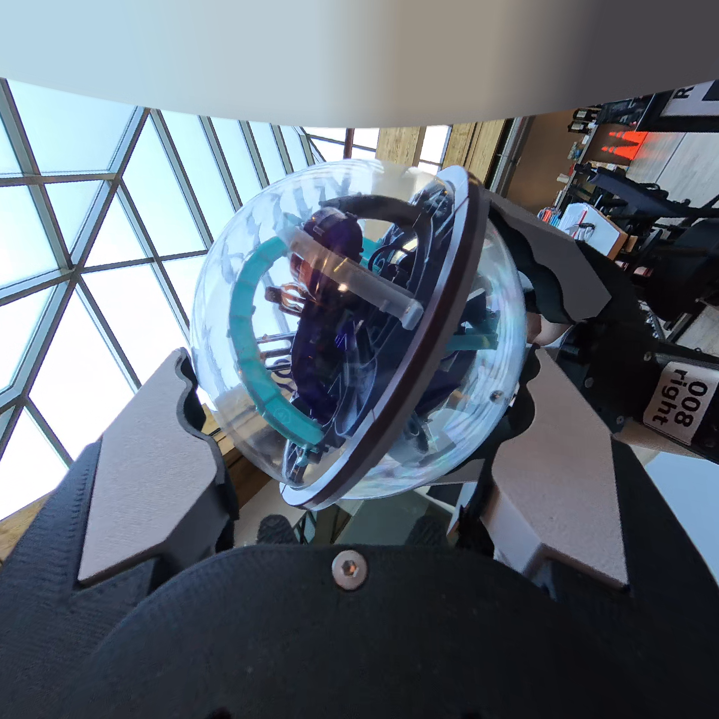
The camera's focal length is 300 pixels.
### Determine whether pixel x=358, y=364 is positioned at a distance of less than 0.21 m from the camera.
yes

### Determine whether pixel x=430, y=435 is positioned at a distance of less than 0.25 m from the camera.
yes

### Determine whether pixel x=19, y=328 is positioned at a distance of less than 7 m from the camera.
yes

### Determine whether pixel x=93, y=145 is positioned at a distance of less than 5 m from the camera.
yes

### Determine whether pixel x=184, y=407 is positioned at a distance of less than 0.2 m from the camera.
yes

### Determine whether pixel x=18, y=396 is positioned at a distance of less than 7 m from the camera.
yes

